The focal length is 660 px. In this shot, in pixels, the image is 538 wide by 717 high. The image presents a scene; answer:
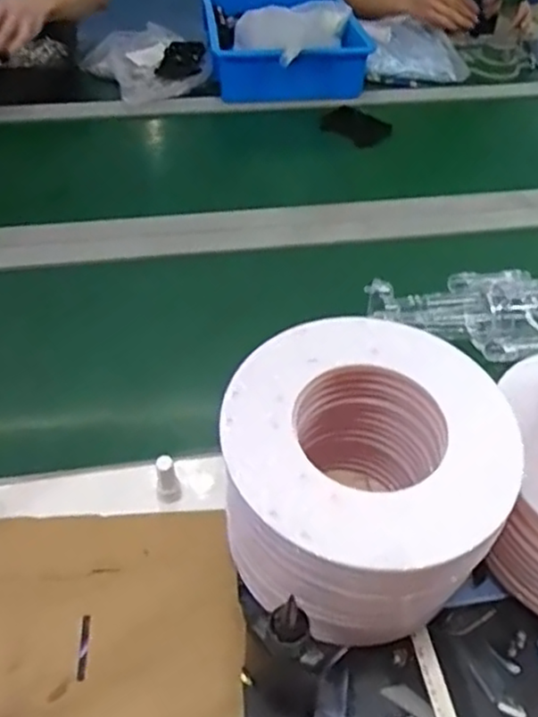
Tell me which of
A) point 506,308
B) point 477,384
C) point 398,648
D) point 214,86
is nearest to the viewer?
point 477,384

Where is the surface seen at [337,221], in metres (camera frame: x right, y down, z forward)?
(0.094, -0.188, 0.892)

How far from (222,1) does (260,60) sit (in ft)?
0.935

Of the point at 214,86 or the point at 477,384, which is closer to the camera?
the point at 477,384

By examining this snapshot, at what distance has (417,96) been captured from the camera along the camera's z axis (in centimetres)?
107.9

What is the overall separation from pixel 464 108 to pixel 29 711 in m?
1.062

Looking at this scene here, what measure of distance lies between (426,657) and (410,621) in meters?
0.045

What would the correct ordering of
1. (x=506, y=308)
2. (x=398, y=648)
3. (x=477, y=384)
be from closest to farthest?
(x=477, y=384), (x=398, y=648), (x=506, y=308)

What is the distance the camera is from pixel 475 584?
549 millimetres

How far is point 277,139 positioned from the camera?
3.699 ft

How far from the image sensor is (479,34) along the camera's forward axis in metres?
1.153

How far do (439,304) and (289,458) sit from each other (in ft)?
1.146

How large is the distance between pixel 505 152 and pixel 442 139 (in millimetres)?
193

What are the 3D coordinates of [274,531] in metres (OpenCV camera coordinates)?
(0.003, 0.101, 0.403)

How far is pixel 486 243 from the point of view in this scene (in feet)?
2.902

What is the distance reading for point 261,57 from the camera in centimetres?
101.1

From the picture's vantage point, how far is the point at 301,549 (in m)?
0.397

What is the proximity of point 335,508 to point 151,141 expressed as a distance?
95.5 centimetres

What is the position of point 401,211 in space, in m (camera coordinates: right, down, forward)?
(0.181, -0.201, 0.889)

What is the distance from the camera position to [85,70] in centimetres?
118.9

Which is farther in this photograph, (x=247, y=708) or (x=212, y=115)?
(x=212, y=115)

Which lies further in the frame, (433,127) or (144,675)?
(433,127)

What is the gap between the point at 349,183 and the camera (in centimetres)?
116.8
